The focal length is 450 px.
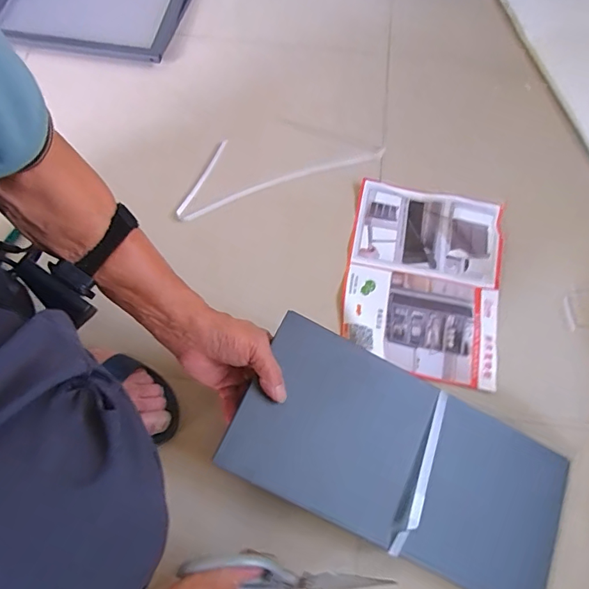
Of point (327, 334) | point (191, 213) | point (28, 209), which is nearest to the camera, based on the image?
point (28, 209)

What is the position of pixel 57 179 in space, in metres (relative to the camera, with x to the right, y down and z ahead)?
(-0.197, -0.095, 0.384)

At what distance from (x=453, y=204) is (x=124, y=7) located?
82.0 centimetres

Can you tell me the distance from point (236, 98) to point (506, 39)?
19.99 inches

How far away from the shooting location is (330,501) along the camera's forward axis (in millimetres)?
438

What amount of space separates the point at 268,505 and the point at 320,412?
127 millimetres

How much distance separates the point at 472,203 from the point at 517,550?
1.445 feet

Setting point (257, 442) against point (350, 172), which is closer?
point (257, 442)

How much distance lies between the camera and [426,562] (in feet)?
1.45

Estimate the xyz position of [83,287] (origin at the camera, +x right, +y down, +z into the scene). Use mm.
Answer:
(-187, -6, 406)

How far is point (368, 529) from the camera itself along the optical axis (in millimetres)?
434

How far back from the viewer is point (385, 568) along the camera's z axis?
0.46 m

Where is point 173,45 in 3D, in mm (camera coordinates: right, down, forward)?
(-206, -426, 798)

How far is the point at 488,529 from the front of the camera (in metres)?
0.46

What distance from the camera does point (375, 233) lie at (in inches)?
25.48

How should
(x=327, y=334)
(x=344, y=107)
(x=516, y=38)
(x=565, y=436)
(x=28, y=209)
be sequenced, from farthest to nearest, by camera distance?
(x=516, y=38), (x=344, y=107), (x=565, y=436), (x=327, y=334), (x=28, y=209)

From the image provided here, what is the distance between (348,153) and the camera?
2.325 feet

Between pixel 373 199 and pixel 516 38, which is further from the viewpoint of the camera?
pixel 516 38

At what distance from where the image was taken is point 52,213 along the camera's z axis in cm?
38.7

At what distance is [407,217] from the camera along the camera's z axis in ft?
2.17

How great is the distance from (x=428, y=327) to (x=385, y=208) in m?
0.19

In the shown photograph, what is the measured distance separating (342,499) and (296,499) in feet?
0.15

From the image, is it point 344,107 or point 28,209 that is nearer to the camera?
point 28,209
